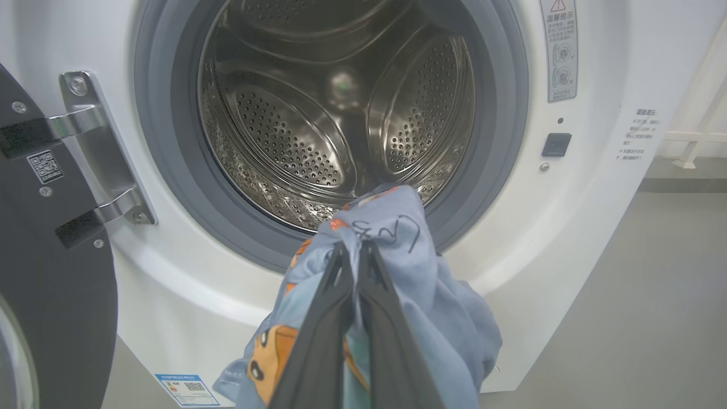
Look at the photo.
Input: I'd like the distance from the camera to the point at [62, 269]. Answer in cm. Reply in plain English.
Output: From the lens, the point at [62, 269] is about 19.2 cm away.
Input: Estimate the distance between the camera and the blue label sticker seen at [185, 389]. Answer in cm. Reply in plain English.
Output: The depth of the blue label sticker seen at [185, 389] is 40.2 cm.
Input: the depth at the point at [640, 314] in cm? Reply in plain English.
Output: The point at [640, 314] lies at roughly 60.7 cm from the camera.
